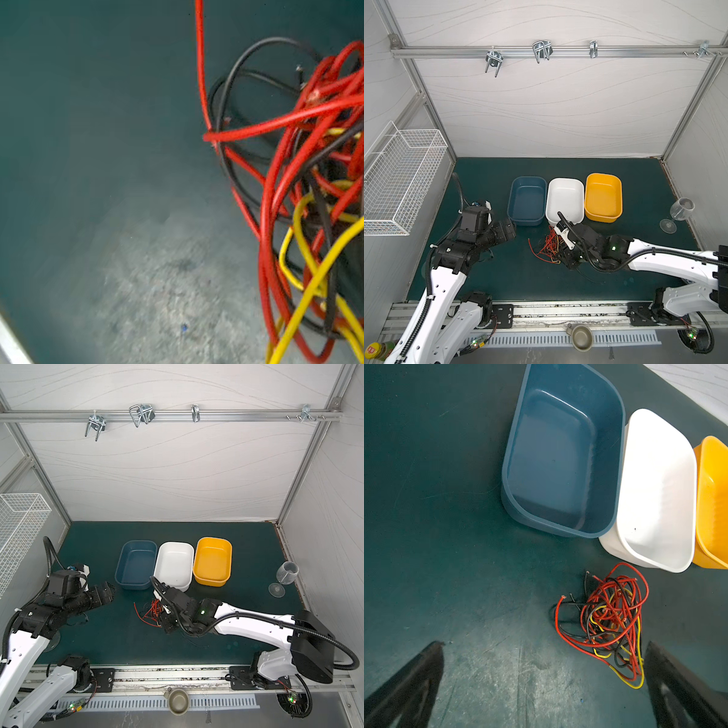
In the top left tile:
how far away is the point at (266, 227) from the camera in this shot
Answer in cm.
approximately 14.5 cm
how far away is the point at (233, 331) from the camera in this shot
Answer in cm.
approximately 21.3 cm
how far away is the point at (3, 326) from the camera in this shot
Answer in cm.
approximately 27.1 cm
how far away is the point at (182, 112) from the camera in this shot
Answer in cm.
approximately 23.9 cm
